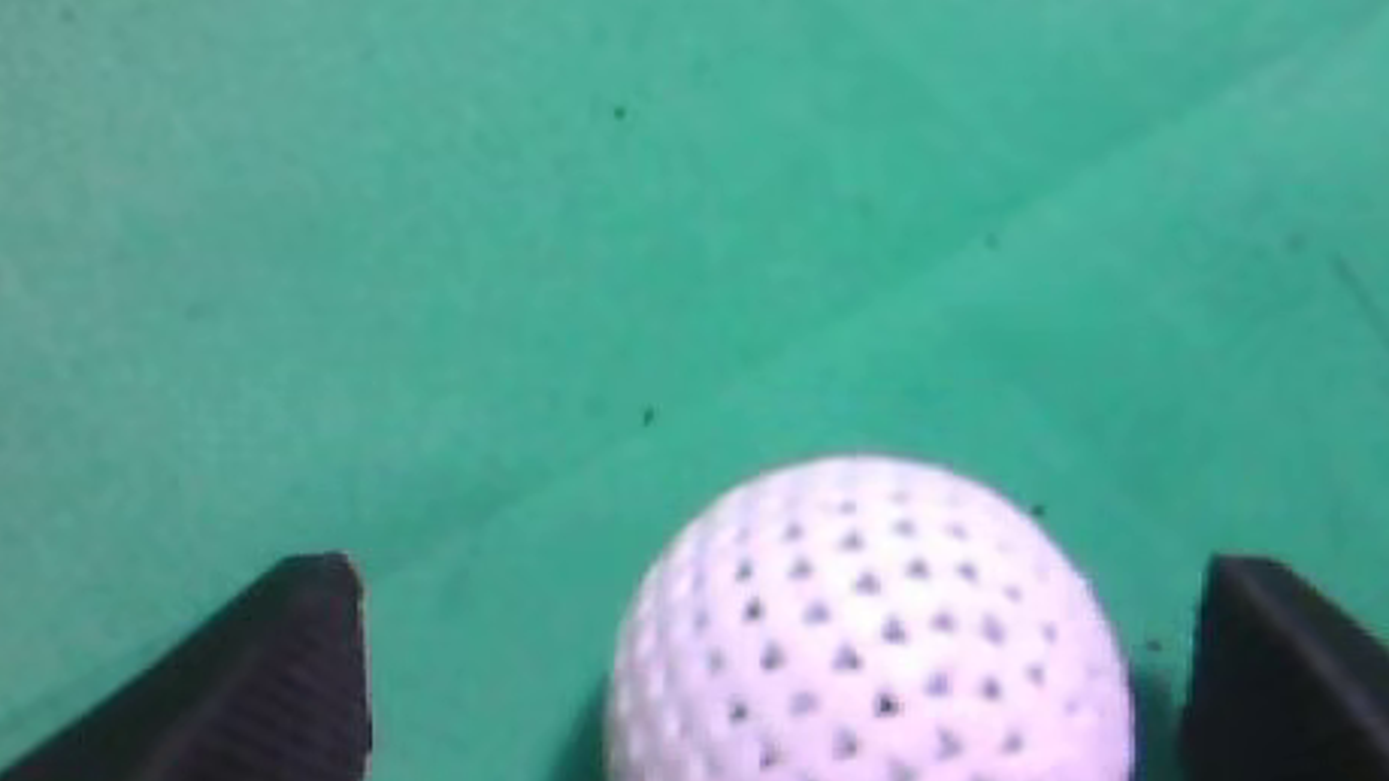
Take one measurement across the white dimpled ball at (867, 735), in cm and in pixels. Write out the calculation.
Real size ≈ 3.8 cm
Opposite edges: (606, 735), (1130, 735)
Apparent size = 1130 - 606 = 524 px
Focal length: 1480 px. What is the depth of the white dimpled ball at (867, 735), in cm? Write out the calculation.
Depth = focal length * real size / apparent size = 1480 * 3.8 / 524 = 10.7 cm
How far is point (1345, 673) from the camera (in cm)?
9.9
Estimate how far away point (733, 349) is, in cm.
13.9
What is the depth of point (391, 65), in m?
0.14
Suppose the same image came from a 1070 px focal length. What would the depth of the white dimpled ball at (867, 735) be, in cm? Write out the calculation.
Depth = focal length * real size / apparent size = 1070 * 3.8 / 524 = 7.8 cm
